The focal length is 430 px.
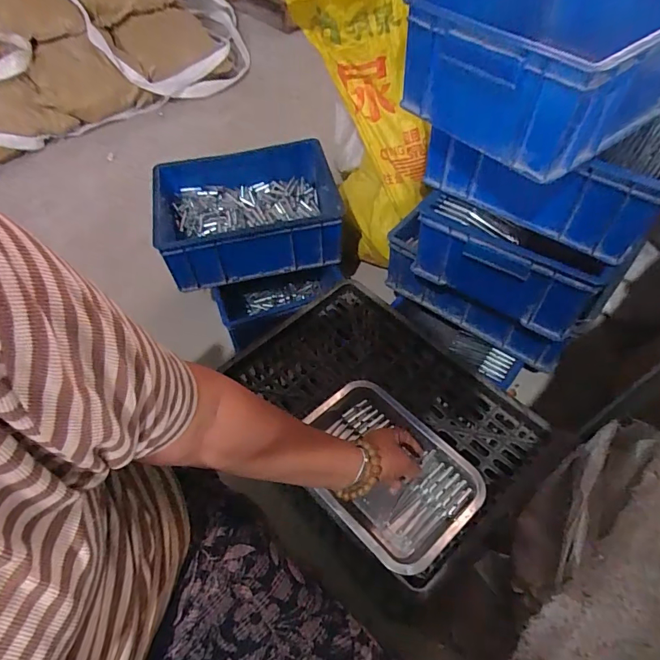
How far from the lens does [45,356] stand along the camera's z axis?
0.206m

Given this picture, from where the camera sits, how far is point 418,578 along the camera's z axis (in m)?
0.555

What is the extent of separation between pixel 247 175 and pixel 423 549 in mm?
952

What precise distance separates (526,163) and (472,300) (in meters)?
0.329

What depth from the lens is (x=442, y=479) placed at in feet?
2.037

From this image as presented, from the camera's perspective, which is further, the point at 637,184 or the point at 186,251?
the point at 186,251

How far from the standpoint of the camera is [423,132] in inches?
38.36

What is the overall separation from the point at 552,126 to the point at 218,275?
2.349 feet

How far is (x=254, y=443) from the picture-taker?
0.423 m

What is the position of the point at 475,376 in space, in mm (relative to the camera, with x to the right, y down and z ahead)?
(242, 80, 728)

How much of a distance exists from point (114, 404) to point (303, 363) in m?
0.537

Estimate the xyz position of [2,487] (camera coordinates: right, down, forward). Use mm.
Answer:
(-168, 81, 212)

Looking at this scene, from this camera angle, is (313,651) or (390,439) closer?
(313,651)

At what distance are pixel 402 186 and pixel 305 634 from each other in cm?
90.6

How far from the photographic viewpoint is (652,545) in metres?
0.275

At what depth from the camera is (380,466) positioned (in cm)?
51.2

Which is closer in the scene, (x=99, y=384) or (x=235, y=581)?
(x=99, y=384)

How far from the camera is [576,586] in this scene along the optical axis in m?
0.261

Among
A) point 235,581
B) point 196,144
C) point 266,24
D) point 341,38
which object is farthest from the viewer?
point 266,24

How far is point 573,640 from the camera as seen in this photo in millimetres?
244

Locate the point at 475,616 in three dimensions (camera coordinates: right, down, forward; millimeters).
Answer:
(266, 524, 768)

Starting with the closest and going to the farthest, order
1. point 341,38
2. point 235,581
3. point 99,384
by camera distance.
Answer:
point 99,384, point 235,581, point 341,38

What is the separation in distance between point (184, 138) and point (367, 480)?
1.805 m
